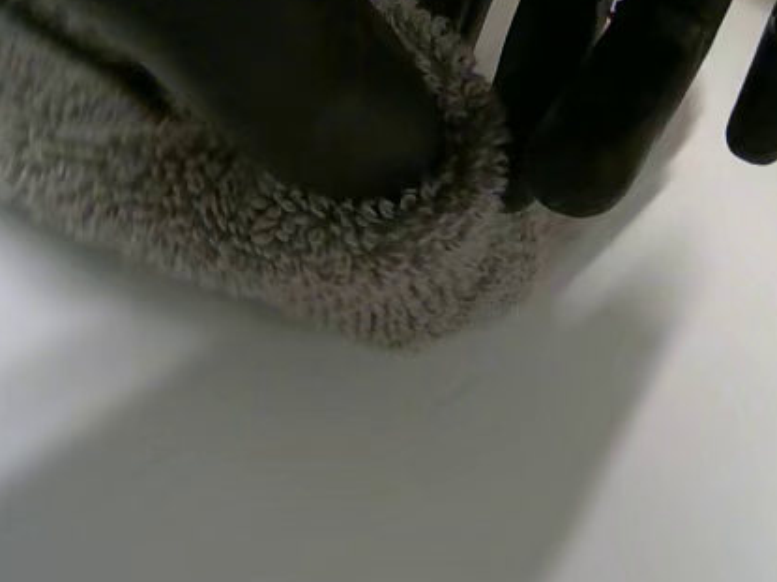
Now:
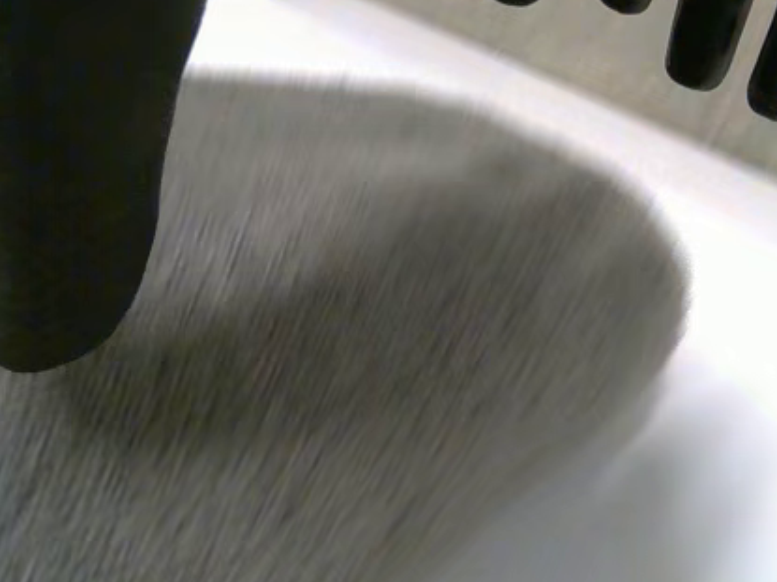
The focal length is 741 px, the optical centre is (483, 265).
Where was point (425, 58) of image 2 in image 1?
out of view
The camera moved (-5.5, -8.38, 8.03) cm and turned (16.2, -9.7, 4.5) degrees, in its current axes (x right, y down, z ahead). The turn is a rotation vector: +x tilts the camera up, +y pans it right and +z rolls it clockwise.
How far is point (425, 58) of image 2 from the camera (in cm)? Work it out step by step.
In image 1: out of view, so can't triangulate
Estimated depth: about 65.4 cm
